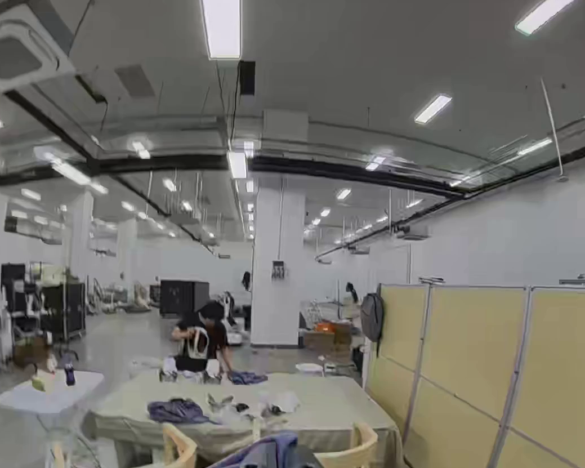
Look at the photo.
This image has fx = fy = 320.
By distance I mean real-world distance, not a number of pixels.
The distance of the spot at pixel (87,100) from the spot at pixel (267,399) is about 7.17 m.
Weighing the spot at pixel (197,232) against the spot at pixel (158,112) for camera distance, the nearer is the spot at pixel (158,112).
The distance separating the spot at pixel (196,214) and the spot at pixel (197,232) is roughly 0.49 m.
